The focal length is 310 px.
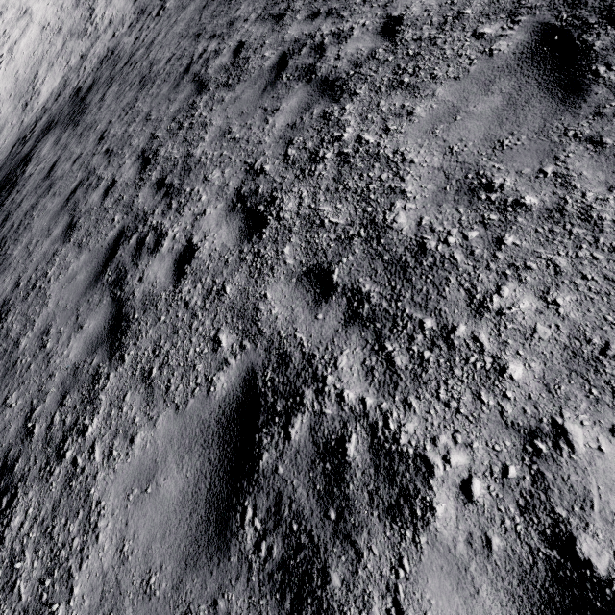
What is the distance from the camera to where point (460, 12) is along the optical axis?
11.6ft

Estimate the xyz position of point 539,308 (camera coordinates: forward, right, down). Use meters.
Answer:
(1.80, 1.36, 0.01)

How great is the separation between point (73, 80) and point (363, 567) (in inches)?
951

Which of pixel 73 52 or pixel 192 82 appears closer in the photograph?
pixel 192 82

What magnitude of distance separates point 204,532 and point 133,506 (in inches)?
30.4

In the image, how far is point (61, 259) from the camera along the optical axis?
18.8 ft

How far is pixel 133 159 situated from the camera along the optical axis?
21.5 ft

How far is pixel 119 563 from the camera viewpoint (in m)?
2.26

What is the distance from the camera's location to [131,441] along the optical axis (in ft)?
9.09

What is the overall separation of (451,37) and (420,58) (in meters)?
0.35

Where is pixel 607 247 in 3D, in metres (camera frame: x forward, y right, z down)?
(1.79, 1.74, -0.35)

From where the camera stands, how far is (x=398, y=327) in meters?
2.13

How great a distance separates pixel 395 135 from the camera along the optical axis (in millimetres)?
3061

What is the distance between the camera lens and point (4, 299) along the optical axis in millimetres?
6211

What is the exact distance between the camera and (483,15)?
10.8ft

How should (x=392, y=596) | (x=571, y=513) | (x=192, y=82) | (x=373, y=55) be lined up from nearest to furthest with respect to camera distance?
1. (x=571, y=513)
2. (x=392, y=596)
3. (x=373, y=55)
4. (x=192, y=82)

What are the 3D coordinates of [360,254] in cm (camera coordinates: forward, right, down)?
(257, 45, -45)

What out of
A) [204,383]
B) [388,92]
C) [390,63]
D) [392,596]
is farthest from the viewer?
[390,63]

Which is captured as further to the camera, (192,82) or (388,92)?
(192,82)

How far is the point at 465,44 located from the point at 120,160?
692cm

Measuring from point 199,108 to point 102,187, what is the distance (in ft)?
8.86

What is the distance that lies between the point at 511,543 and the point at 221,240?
3464 mm
